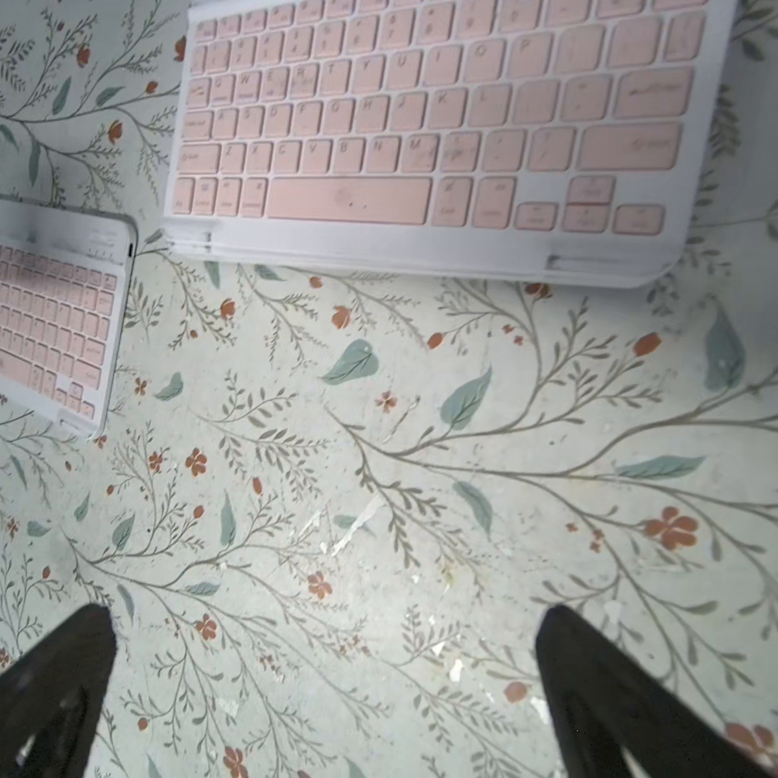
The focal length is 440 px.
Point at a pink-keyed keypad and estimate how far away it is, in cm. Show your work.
Location: (380, 111)
Edges: (185, 96), (682, 118)
Span in the image = √((682 - 185)² + (118 - 96)²) = 497 px
True span ≈ 23.4 cm
Depth = focal length · true span / span in the image = 440 · 23.4 / 497 = 20.7 cm
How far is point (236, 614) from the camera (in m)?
0.260
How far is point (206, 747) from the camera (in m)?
0.268
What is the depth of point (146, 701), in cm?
29.1
